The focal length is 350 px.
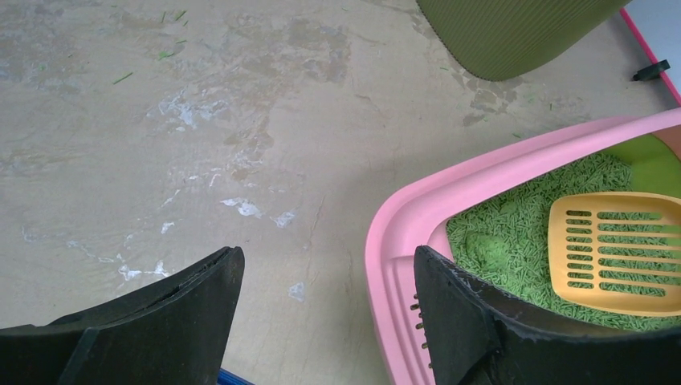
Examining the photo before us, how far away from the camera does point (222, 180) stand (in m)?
0.333

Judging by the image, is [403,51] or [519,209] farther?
[403,51]

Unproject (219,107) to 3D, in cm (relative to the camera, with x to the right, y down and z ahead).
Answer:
(-12.9, -9.1, 35.3)

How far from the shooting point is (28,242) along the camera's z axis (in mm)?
289

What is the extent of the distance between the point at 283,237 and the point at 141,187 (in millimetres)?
139

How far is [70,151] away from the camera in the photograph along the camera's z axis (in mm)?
315

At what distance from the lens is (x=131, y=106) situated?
0.336 metres

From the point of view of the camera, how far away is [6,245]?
0.938 feet

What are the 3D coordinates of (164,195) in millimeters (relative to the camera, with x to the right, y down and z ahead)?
(-169, -1, 319)

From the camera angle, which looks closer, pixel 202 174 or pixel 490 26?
pixel 202 174

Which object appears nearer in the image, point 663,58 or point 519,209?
point 519,209

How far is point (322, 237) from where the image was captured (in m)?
0.336

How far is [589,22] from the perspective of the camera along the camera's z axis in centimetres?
34.1

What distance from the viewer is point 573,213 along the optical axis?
0.332 meters

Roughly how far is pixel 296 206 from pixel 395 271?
13.4cm

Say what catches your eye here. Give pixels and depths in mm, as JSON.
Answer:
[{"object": "scoop", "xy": [614, 250], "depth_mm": 308}]

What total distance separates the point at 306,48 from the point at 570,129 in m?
0.282

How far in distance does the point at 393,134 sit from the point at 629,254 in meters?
0.245
